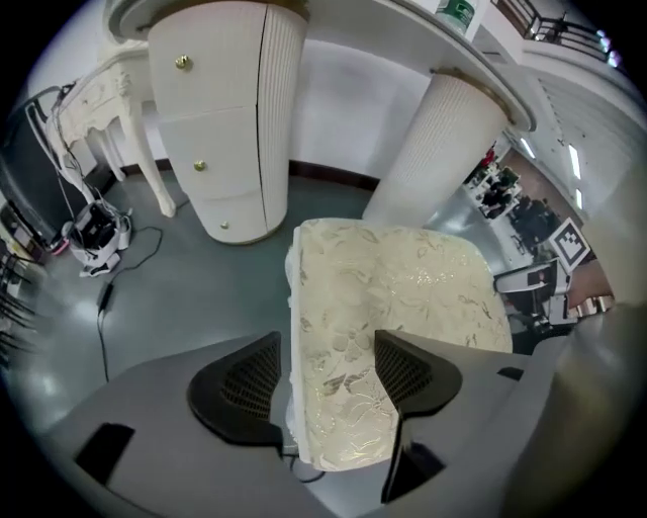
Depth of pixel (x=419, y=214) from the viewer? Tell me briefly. About 55.4 cm.
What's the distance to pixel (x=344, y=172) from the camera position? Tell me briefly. Approximately 88.6 cm.
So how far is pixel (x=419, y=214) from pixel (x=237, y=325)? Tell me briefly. About 78.0 cm apart.
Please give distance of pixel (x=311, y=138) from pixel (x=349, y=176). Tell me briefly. Somewhere around 32.9 cm.
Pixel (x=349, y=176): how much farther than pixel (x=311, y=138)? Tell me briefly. 20.3 cm.
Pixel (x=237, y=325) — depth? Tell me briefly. Looks like 43.0 cm.
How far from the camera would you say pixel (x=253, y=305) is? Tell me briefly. 47.4 cm from the camera.
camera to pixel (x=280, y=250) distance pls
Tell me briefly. I'd say 60.5 cm.
